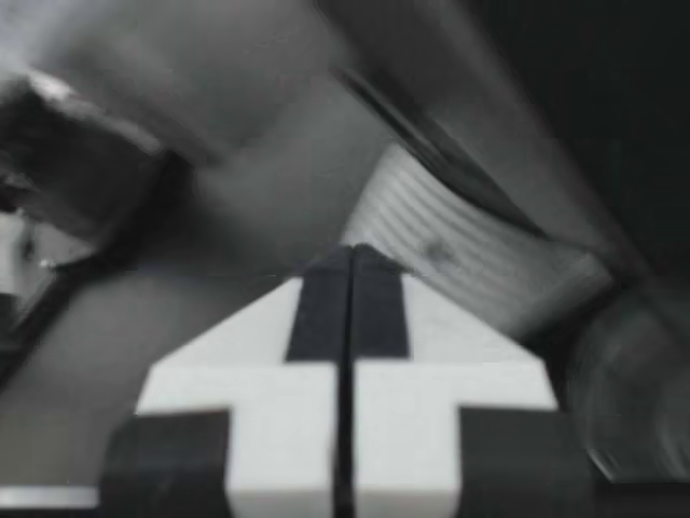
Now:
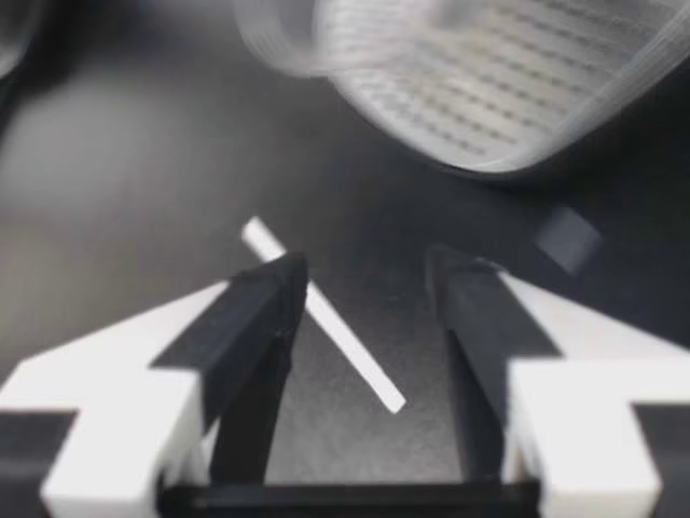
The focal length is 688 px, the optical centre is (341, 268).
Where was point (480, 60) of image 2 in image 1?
[426, 270]
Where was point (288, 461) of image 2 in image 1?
out of view
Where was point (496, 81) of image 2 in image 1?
[436, 285]
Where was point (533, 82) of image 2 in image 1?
[461, 286]
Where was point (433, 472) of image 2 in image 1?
out of view
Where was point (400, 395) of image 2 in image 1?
out of view
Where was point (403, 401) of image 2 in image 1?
out of view
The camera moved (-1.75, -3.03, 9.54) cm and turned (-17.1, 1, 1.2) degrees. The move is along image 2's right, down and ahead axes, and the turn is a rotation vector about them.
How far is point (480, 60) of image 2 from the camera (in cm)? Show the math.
In image 1: (426, 270)
Lens distortion: small
Corrected for the turn = (426, 270) rotated by (17.1, -1, -1.2) degrees = (415, 57)
Shift in x = 415 - 480 = -65 px
Pixels from centre = 415 - 341 = 74 px
Depth = (focal length * move right - pixels from centre * move ahead) / shift = (688 * (-1.75) - 74 * 9.54) / (-65) = (-1204 - 705.96) / (-65) = -1909.96 / (-65) = 29.4 cm
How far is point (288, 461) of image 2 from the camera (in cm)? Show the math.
In image 1: out of view, so can't triangulate
Depth by eye: about 34.2 cm
